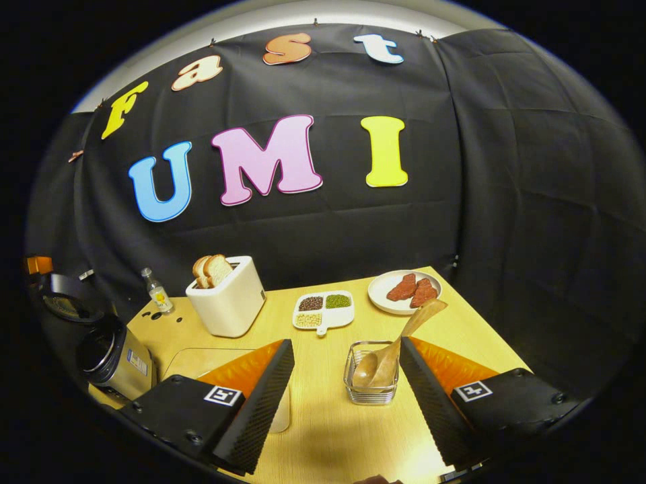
> Taking 40 centimetres as the threshold, is pixel (471, 167) beyond it from the camera? Reply YES or NO.
YES
> Which lies at a shorter distance from the camera: pixel (458, 228) or pixel (413, 345)?
pixel (413, 345)
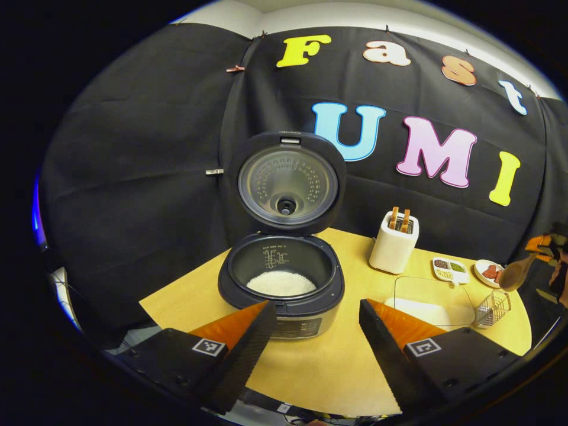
> Taking 40 centimetres as the threshold, is pixel (347, 267) beyond it from the camera? Reply YES or NO.
YES
> Which lies at a shorter distance from the camera: pixel (348, 326) or pixel (325, 329)?
pixel (325, 329)
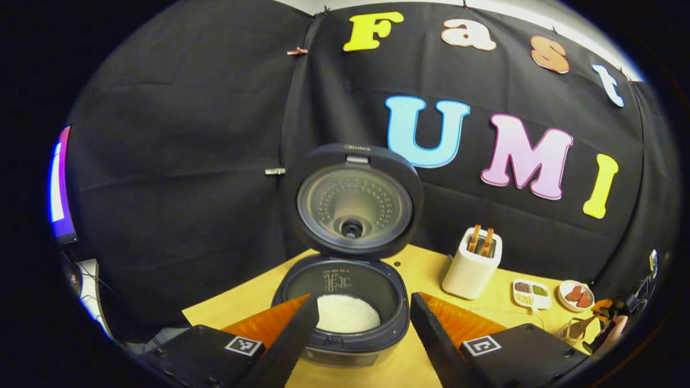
> Taking 200 centimetres as the threshold, is pixel (258, 154) beyond it from the camera? Reply YES or NO.
NO
> Which lies at a shorter distance from the camera: pixel (287, 289) or pixel (289, 228)?
pixel (287, 289)
